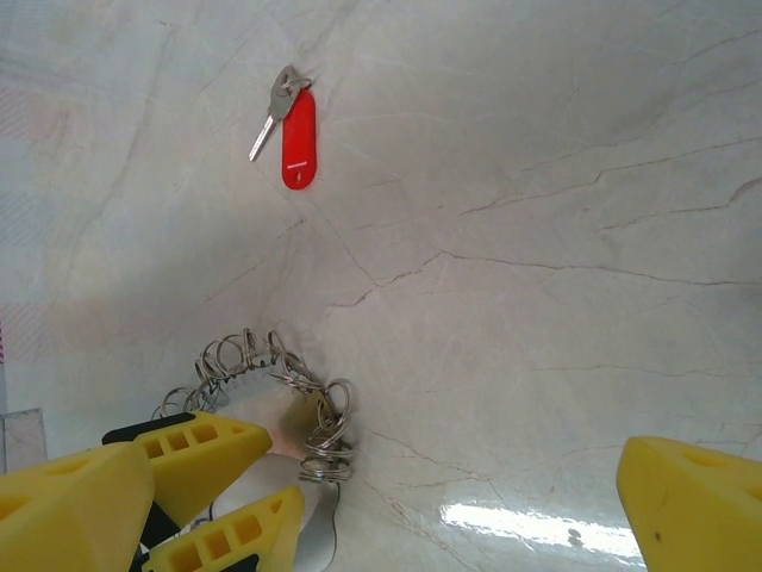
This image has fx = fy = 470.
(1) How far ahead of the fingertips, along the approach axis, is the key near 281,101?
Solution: about 7.2 in
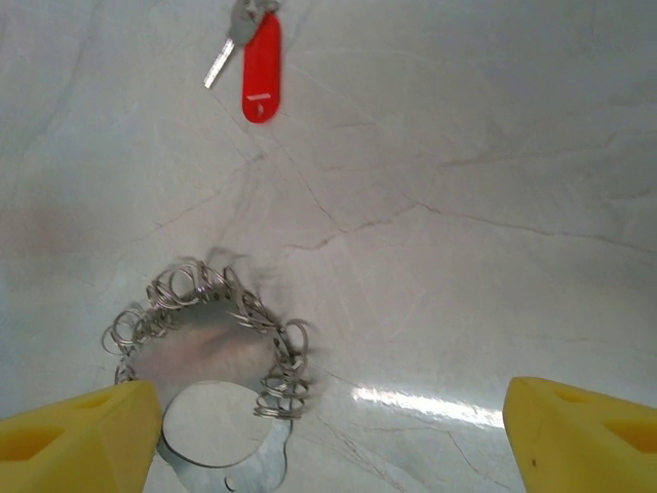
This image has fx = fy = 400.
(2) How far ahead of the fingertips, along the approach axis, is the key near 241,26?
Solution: about 5.8 in
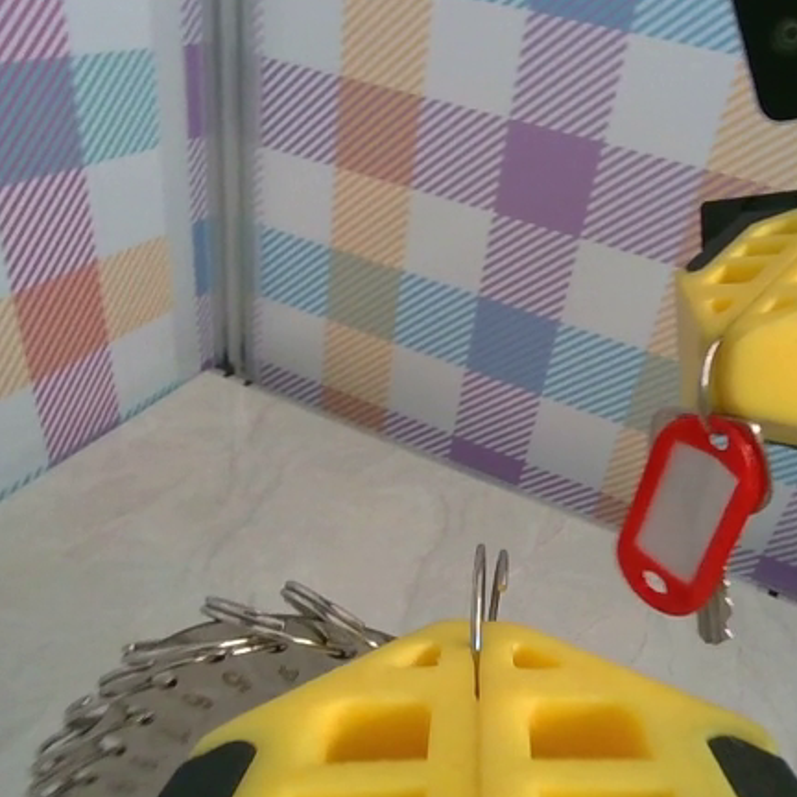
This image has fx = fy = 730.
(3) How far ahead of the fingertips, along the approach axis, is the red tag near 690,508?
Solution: about 1.8 in
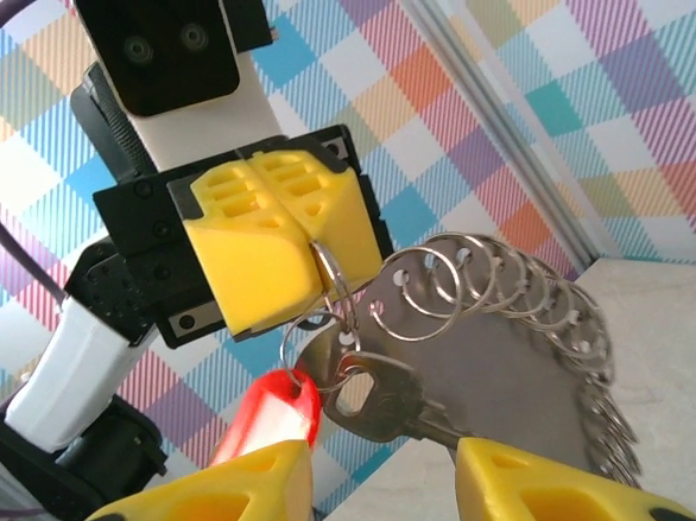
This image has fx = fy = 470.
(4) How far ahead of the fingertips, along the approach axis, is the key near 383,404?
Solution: about 1.4 in
